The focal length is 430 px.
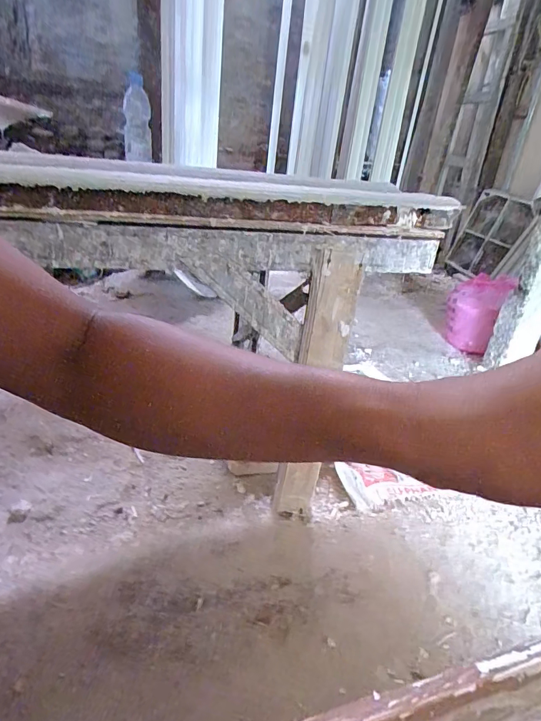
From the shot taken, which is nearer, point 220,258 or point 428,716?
point 428,716

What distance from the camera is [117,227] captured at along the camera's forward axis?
74.2 centimetres

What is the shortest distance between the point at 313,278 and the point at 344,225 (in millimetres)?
125

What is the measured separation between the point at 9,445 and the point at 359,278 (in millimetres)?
1201

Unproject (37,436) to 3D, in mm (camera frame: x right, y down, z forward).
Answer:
(-768, 252, 1432)

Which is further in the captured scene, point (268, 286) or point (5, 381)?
point (268, 286)

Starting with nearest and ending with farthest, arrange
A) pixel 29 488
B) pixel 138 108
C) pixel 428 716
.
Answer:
pixel 428 716, pixel 138 108, pixel 29 488

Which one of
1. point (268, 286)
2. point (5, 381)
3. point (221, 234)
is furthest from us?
point (268, 286)

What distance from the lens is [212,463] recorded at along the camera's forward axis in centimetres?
139.5

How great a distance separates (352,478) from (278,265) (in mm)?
770

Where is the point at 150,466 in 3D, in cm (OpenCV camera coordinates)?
(-38.4, 34.0, 139.2)

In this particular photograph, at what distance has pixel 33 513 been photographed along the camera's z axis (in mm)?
1175

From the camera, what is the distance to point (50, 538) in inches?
44.31

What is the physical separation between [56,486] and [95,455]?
0.165 meters

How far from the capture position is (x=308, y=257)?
0.875 metres

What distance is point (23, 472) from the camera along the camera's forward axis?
4.196 feet

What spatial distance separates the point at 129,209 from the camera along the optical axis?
75.2 centimetres

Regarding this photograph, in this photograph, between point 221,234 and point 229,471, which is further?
point 229,471

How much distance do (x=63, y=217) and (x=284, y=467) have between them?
0.918 metres

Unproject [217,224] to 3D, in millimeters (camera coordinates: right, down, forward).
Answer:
(-98, -252, 798)

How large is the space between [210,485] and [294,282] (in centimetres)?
73.7

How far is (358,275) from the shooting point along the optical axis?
2.942ft

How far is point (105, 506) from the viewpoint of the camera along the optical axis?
1.222 m
